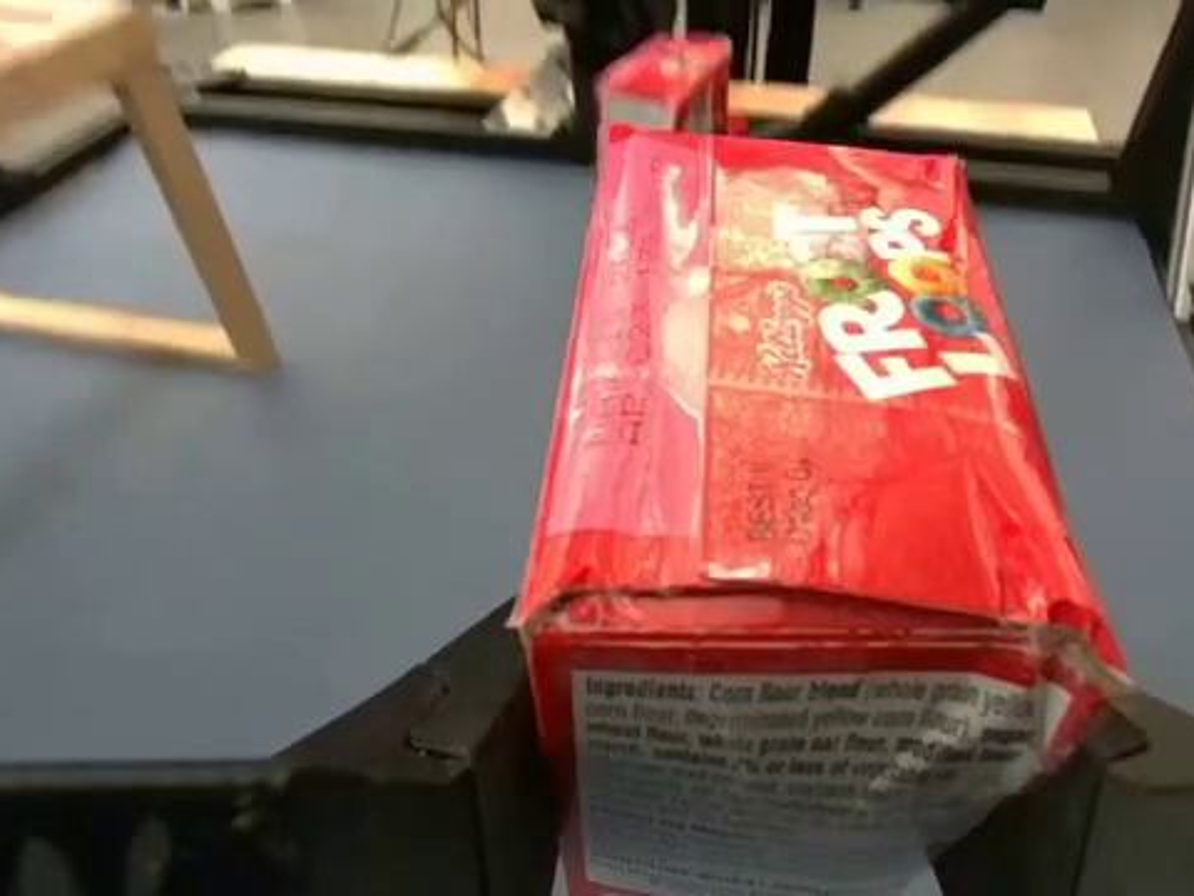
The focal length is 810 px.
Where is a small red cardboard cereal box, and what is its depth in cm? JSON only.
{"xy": [824, 655], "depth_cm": 5.4}
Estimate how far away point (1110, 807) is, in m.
0.057
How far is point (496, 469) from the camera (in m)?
0.362
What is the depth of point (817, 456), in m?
0.061
